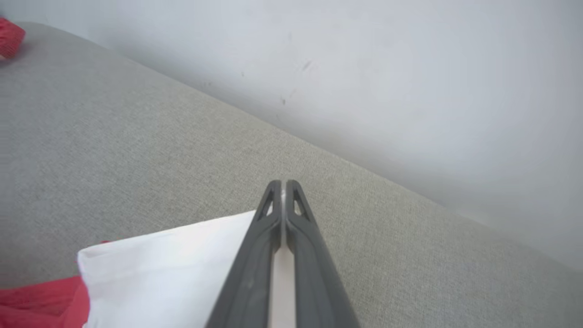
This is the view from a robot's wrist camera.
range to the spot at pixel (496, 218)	366 millimeters
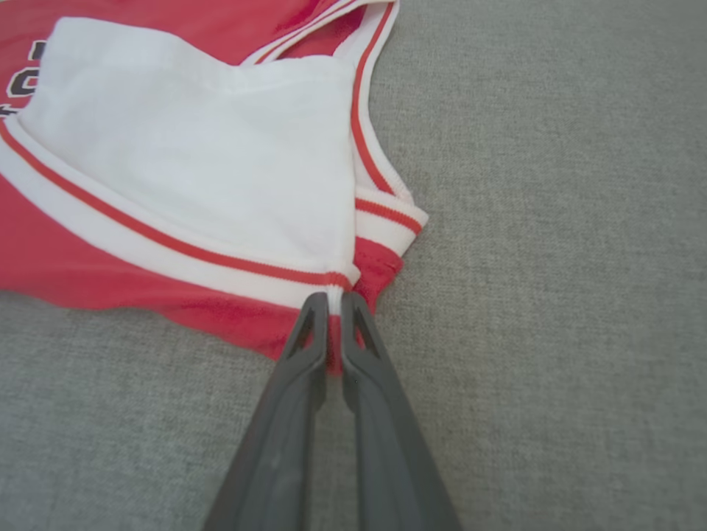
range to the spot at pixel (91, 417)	96 millimeters
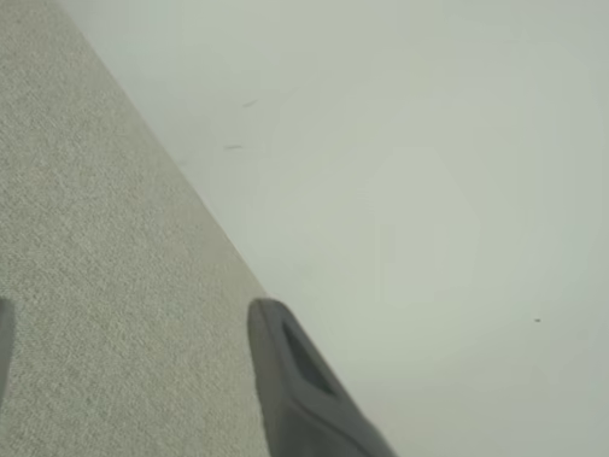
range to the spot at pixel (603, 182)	672 millimeters
